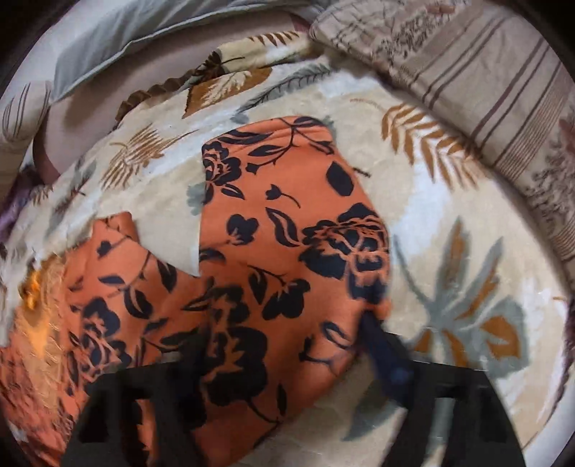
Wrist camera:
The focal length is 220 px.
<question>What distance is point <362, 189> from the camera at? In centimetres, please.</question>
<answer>15 centimetres.</answer>
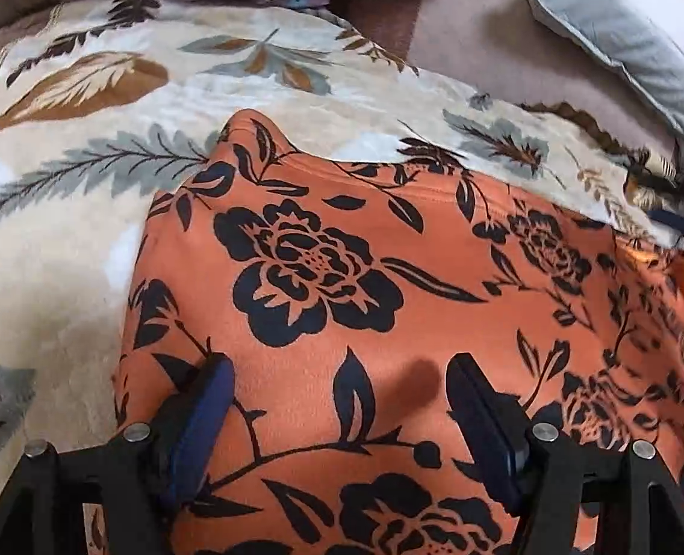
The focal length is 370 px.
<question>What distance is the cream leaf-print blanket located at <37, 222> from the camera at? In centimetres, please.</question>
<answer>15 centimetres.</answer>
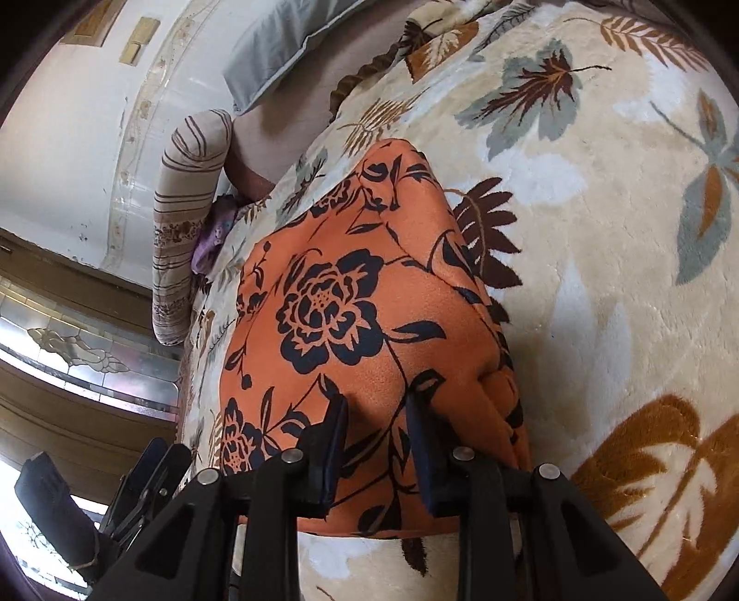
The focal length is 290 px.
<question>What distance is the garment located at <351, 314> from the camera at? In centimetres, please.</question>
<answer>14 centimetres.</answer>
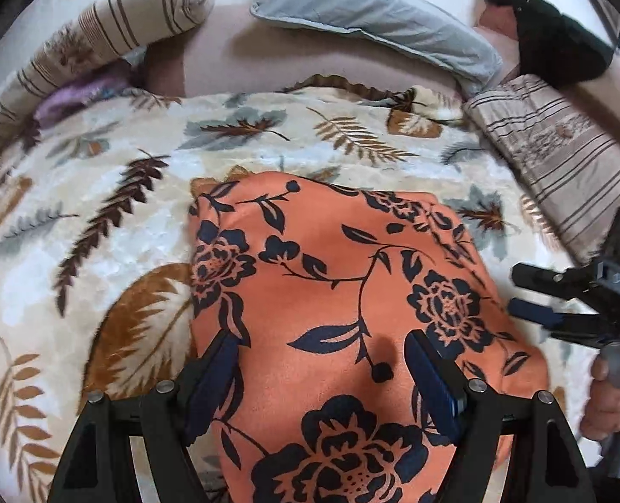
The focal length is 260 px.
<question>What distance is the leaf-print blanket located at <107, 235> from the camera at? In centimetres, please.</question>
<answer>20 centimetres.</answer>
